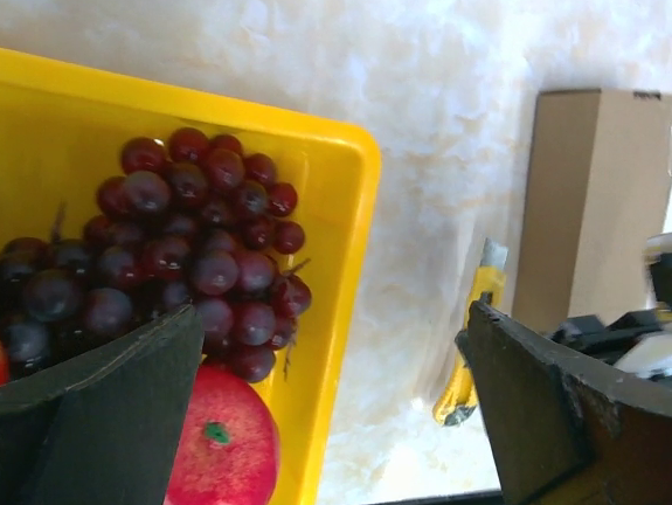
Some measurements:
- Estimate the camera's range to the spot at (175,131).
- Roughly 21.9 centimetres.
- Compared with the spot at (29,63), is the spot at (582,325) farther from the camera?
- Yes.
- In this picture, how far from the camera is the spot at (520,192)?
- Roughly 35.1 centimetres.
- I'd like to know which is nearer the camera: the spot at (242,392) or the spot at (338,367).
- The spot at (242,392).
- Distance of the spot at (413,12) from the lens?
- Roughly 28.1 centimetres.
